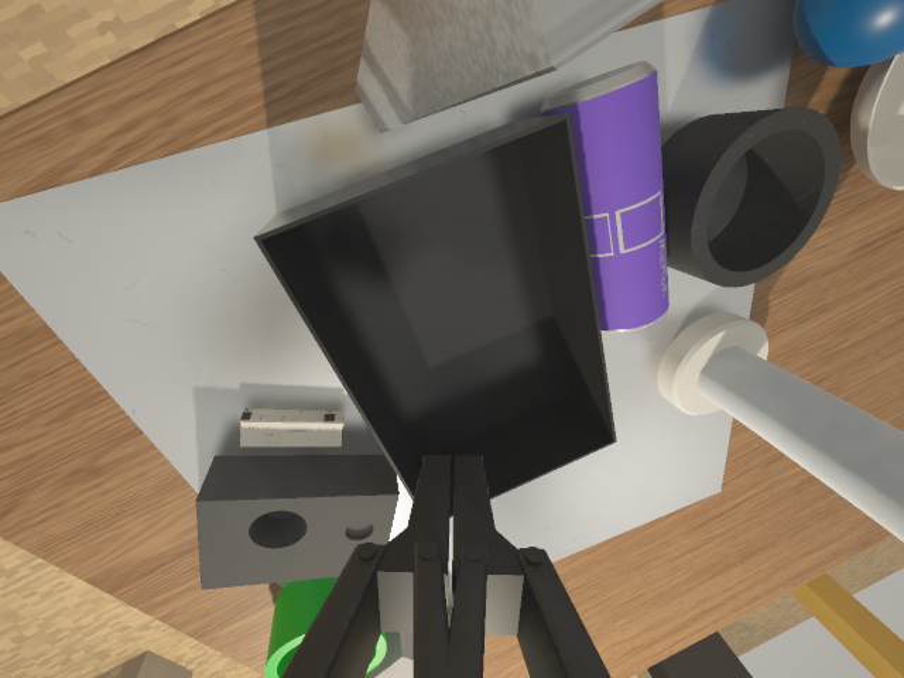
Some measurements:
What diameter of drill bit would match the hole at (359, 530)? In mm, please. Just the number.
19
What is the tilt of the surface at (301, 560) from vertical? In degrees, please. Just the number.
90
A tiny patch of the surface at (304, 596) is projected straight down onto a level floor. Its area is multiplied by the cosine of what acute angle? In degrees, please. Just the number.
90
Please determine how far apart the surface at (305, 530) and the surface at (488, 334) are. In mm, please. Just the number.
179
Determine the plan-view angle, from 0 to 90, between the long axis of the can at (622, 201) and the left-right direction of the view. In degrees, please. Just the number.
70
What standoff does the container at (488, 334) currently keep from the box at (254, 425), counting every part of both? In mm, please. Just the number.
25
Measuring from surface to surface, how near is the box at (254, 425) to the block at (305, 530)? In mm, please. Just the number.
18
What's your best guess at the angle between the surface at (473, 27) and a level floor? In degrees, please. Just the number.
90
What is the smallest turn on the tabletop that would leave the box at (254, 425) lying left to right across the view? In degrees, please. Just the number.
13
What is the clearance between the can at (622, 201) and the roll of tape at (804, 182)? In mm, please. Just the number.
6
